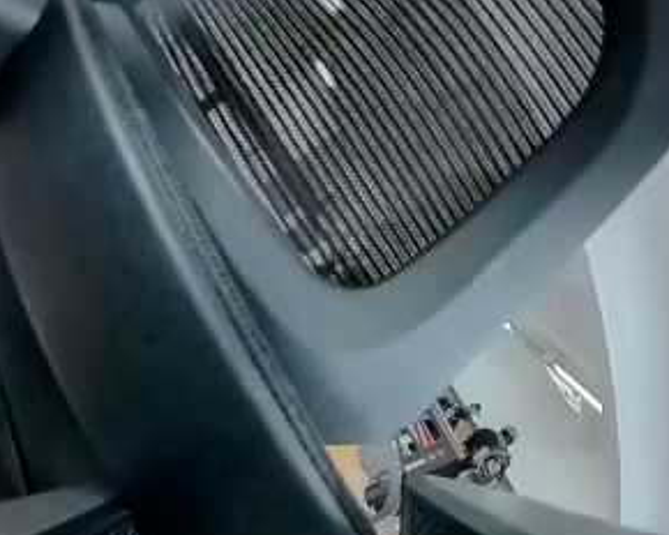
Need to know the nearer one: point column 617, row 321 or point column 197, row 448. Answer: Point column 197, row 448.
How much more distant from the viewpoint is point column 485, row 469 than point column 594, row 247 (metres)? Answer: Approx. 0.59 m.
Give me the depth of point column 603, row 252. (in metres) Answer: Approx. 1.83 m.
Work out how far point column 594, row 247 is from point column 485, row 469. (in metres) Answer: Approx. 1.83 m.
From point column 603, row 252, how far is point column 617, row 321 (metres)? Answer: Approx. 0.51 m.
